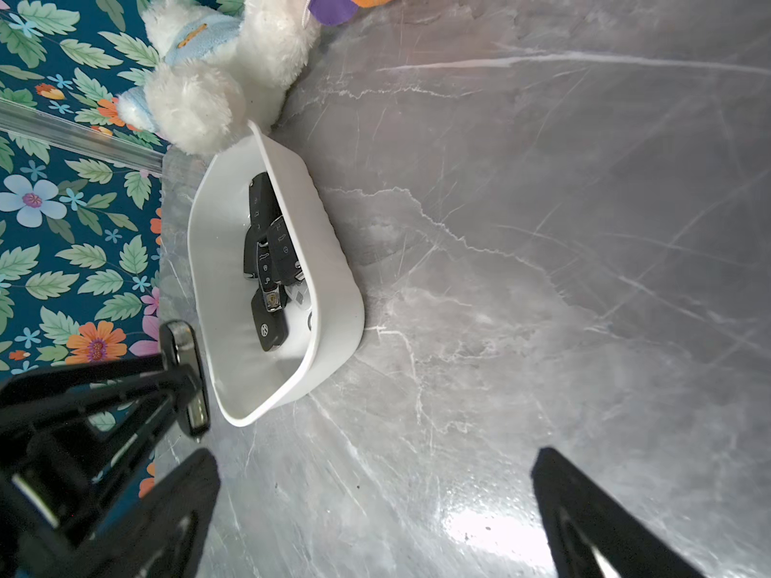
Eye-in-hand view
Moving straight along its axis, the tool tip reaches the level of the key-filled storage box at (x=256, y=378) after 18.5 cm.
For alignment with the car key at (x=288, y=273), the direction of travel is left.
Seen from the wrist camera, the key-filled storage box at (x=256, y=378) is offset from the fingertips by 10.6 cm left.
Looking down the gripper's axis, the fingertips are behind the car key at (x=288, y=273) by 18.7 cm.
